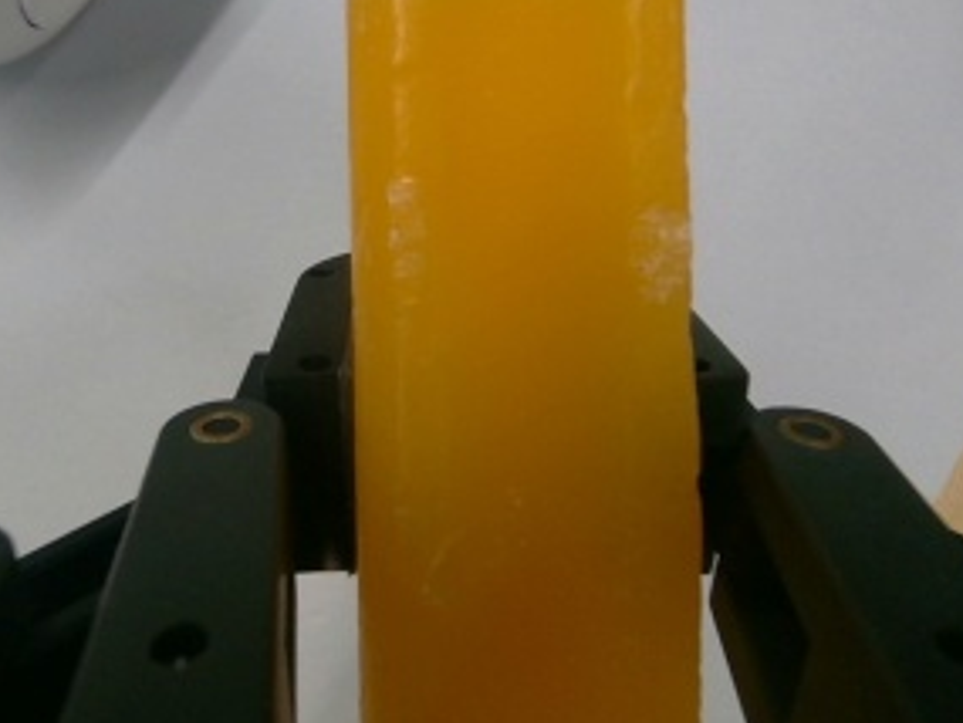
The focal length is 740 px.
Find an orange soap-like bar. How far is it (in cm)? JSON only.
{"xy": [528, 420], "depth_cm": 7.3}
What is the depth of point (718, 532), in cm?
8.2
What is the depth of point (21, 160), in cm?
20.3
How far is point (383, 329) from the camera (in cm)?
7.4
